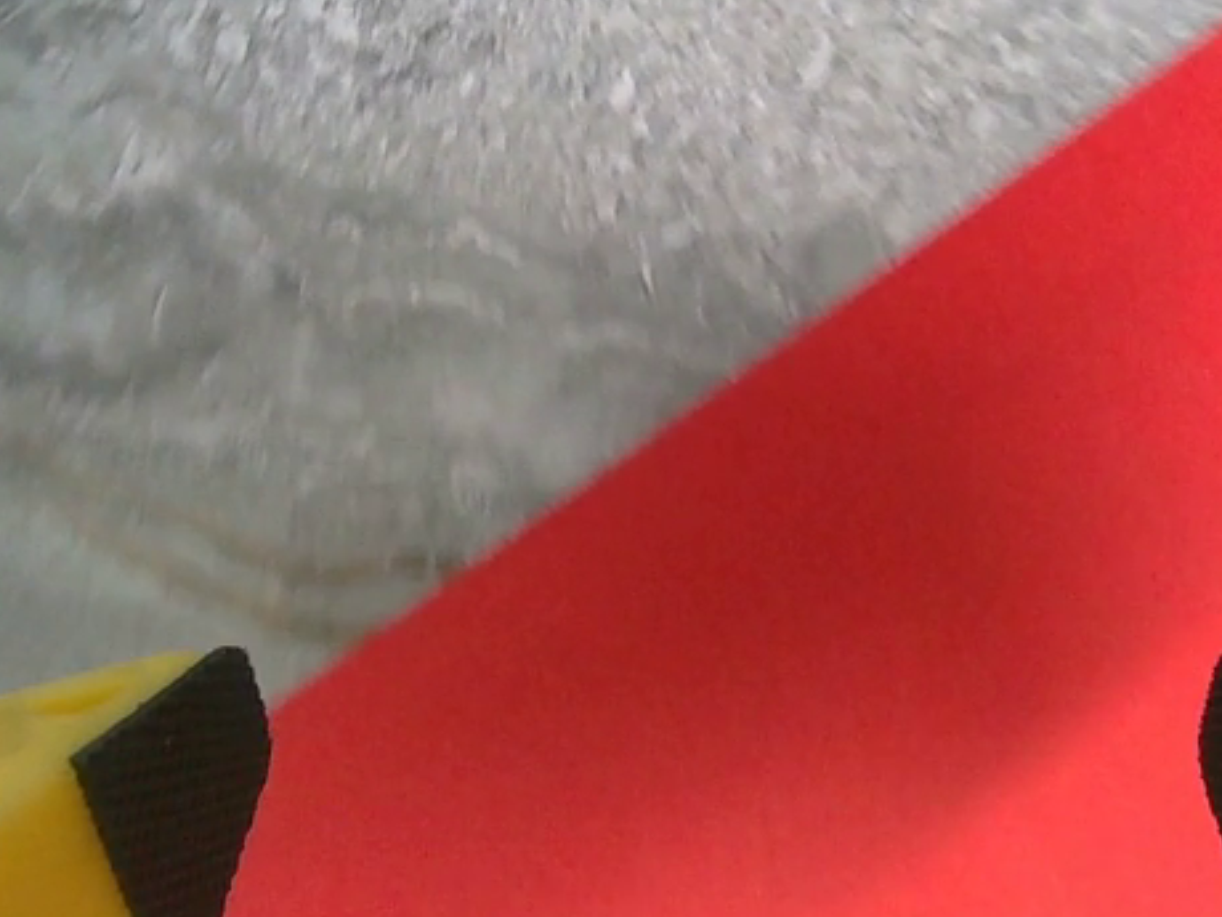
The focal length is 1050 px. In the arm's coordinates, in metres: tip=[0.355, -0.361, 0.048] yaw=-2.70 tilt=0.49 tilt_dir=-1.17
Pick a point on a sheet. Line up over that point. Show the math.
Sheet: pixel (970, 583)
Spot straight below the gripper: (725, 630)
Error right in the image ≈ 0.028 m
Error up in the image ≈ 0.006 m
Image right, in the arm's axes = (cos(yaw), sin(yaw)) = (cos(-2.70), sin(-2.70)) = (-0.904, -0.427)
Image up, in the arm's axes = (-sin(yaw), cos(yaw)) = (0.427, -0.904)
Move = error right × image right + error up × image up = 0.028 × (-0.904, -0.427) + 0.006 × (0.427, -0.904) = (-0.023, -0.017) m
Goal = tip + move = (0.355, -0.361) + (-0.023, -0.017) = (0.332, -0.378) m
Length of the move = √((-0.023)² + (-0.017)²) = 0.029 m
Lined up to begin with (within 0.02 m)? 0.029 ≥ 0.02, so no
